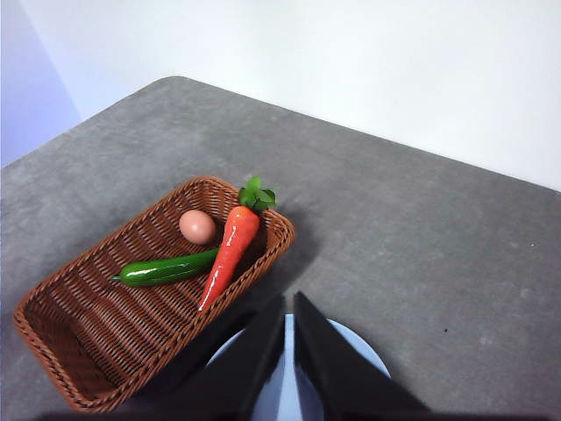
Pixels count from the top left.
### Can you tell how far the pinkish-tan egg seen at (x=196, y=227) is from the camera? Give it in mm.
527 millimetres

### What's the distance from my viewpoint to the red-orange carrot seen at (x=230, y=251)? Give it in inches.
18.6 inches

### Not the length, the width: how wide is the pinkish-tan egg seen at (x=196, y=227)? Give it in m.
0.050 metres

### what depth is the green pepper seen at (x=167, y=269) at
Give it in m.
0.486 metres

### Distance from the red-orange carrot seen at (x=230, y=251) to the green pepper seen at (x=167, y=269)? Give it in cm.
8.3 centimetres

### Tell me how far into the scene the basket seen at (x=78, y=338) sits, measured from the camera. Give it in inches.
18.3 inches

